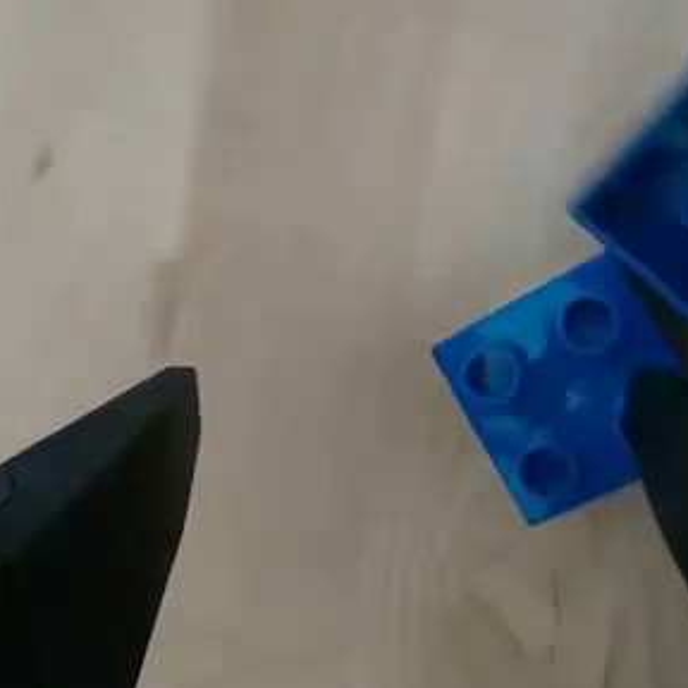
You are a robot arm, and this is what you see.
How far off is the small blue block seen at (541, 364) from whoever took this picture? That's 11.1 centimetres.
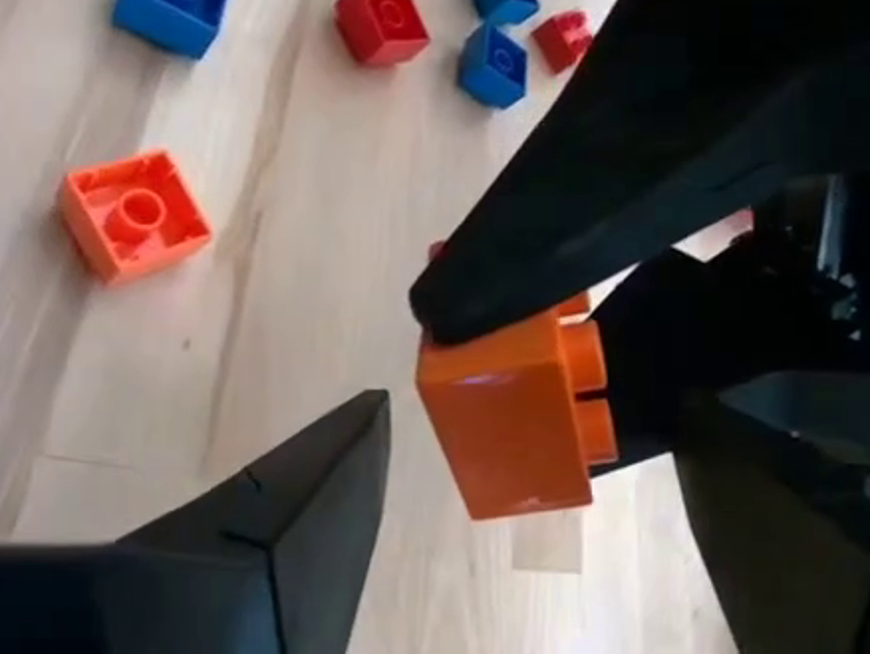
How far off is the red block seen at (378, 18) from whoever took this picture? That's 29.0 centimetres.
